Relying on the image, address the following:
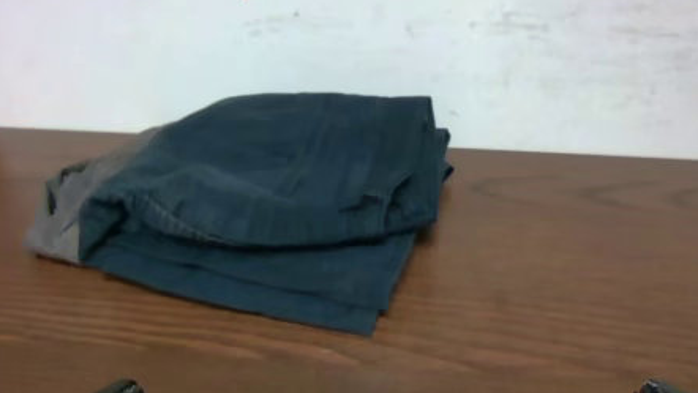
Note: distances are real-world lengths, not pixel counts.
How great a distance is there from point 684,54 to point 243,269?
1.606 feet

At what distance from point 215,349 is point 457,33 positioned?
39.4cm

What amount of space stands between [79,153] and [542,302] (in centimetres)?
51.8

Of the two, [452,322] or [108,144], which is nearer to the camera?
[452,322]

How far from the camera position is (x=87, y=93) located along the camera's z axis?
0.634 m

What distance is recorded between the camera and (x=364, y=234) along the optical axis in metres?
0.377

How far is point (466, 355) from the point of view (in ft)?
1.037

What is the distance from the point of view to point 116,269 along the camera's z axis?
14.78 inches

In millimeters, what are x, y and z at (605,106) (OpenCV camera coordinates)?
(283, -99, 549)

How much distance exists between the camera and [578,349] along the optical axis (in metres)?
0.316

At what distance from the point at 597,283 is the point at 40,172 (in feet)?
1.814

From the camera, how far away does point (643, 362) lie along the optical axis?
30.4cm

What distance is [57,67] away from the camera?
62.3 centimetres

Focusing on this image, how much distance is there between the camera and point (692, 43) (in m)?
0.506

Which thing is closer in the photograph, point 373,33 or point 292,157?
point 292,157

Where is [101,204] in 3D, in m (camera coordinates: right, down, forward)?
(-0.171, 0.006, 0.371)

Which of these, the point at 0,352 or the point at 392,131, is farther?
the point at 392,131
